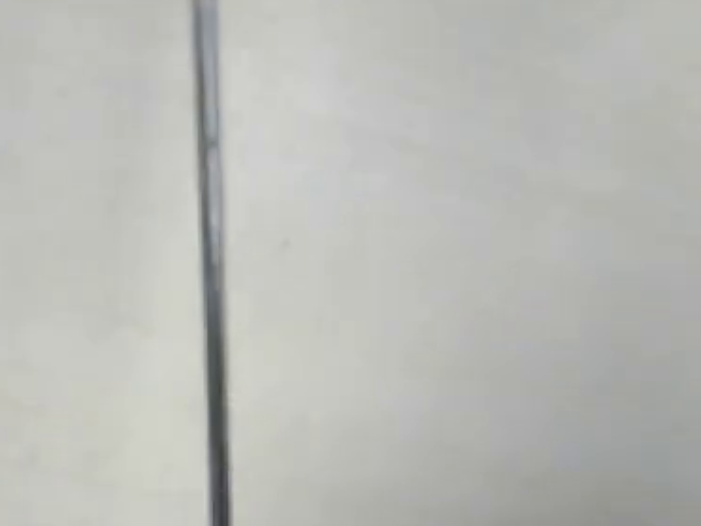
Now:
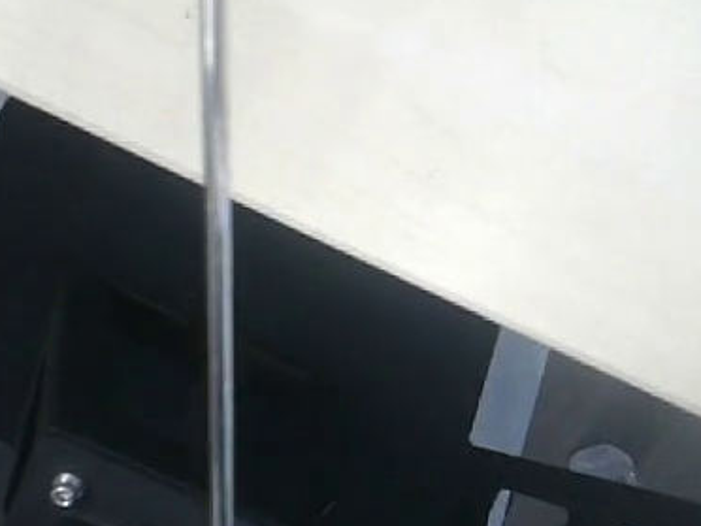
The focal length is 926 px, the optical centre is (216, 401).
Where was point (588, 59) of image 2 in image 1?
[160, 301]
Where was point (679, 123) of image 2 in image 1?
[279, 344]
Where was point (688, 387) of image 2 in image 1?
out of view
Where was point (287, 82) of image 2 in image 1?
out of view
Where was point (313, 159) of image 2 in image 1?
out of view
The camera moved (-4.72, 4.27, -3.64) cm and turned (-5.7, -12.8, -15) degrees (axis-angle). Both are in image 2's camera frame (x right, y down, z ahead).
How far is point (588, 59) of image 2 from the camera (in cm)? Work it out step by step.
Same point in image 1: (160, 301)
Lens distortion: small
Without the rotation = (160, 301) rotated by (5.7, 12.8, 15) degrees = (408, 221)
Shift in x = 408 - 588 = -180 px
Pixels from centre = 408 - 216 = 192 px
Depth = (focal length * move right - pixels from centre * move ahead) / shift = (926 * (-4.72) - 192 * (-3.64)) / (-180) = (-4370.72 - (-698.88)) / (-180) = -3671.84 / (-180) = 20.4 cm
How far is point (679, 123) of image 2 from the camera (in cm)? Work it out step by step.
Same point in image 1: (279, 344)
Lens distortion: small
Without the rotation = (279, 344) rotated by (5.7, 12.8, 15) degrees = (519, 294)
Shift in y = 294 - 123 = 171 px
Pixels from centre = 294 - 401 = -107 px
Depth = (focal length * move down - pixels from centre * move ahead) / shift = (926 * 4.27 - (-107) * (-3.64)) / 171 = (3954.02 - 389.48) / 171 = 3564.54 / 171 = 20.8 cm
